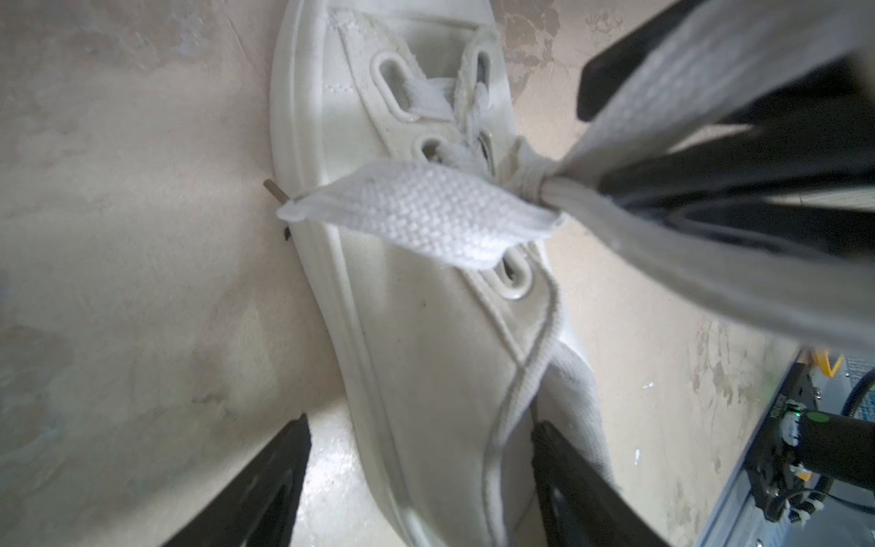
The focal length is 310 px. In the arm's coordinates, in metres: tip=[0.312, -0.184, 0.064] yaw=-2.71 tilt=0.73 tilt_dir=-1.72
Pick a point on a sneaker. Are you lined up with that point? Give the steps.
Sneaker: pixel (463, 361)
Where the gripper would land if it went straight down: (417, 440)
Offset right in the picture ≈ 0.002 m
Offset up in the picture ≈ 0.026 m
Picture right, in the arm's axes = (cos(yaw), sin(yaw)) = (cos(-2.71), sin(-2.71)) = (-0.908, -0.418)
Picture up, in the arm's axes = (-sin(yaw), cos(yaw)) = (0.418, -0.908)
Move = offset right × picture right + offset up × picture up = 0.002 × (-0.908, -0.418) + 0.026 × (0.418, -0.908) = (0.009, -0.024) m
New position = tip + move = (0.312, -0.184) + (0.009, -0.024) = (0.321, -0.208) m
Distance to move = √(0.009² + (-0.024)²) = 0.026 m
Lined up (within 0.02 m)? 0.026 ≥ 0.02, so no
